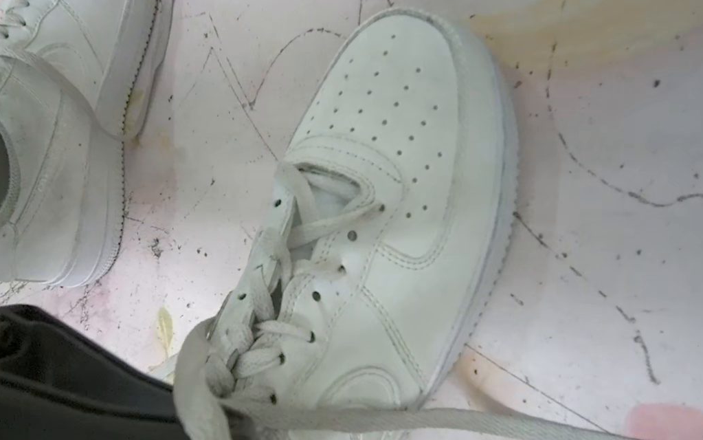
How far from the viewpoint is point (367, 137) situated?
189 mm

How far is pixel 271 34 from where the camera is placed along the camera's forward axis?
0.952 ft

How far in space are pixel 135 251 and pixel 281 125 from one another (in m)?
0.14

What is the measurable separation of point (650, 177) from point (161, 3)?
30.8 cm

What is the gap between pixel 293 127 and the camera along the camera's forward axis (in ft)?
0.90

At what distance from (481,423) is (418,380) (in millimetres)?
48

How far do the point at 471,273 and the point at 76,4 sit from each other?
0.28 m

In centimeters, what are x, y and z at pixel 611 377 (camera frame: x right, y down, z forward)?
(9.9, 5.9, 20.8)

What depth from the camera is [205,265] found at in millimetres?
285

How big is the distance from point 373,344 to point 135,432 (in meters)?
0.11

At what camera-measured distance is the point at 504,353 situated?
221mm

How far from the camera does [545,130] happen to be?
0.755 ft

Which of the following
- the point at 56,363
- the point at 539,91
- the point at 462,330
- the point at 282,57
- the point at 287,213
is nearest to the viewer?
the point at 56,363

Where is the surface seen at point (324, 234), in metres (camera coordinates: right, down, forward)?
(-0.012, 0.005, 0.177)

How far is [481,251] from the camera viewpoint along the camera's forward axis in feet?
0.65

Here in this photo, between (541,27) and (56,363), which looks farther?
(541,27)

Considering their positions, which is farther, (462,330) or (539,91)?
(539,91)

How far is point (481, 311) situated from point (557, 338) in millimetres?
32

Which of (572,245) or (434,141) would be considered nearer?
(434,141)

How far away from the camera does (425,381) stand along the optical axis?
0.635ft

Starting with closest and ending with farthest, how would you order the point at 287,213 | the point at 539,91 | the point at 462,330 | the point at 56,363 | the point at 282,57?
the point at 56,363
the point at 287,213
the point at 462,330
the point at 539,91
the point at 282,57

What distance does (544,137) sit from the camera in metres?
0.23

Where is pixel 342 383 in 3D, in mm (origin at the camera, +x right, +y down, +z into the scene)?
(-4, 56, 169)
